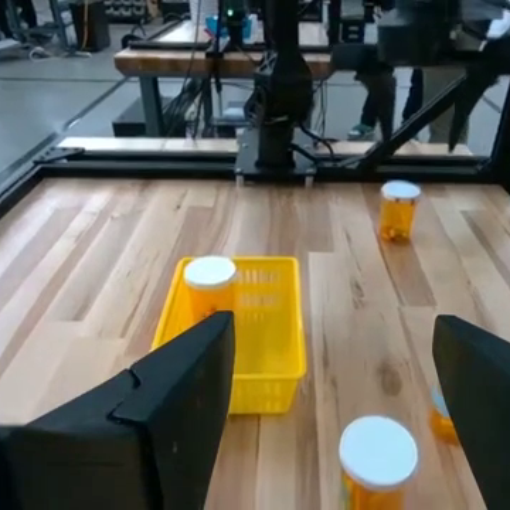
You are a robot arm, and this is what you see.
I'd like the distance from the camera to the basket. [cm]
It's roughly 41.4 centimeters from the lens.

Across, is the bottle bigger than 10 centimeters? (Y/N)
N

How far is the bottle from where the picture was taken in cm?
Estimated at 56.5 centimeters.

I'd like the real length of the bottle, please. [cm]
Looks like 7.7 centimeters.

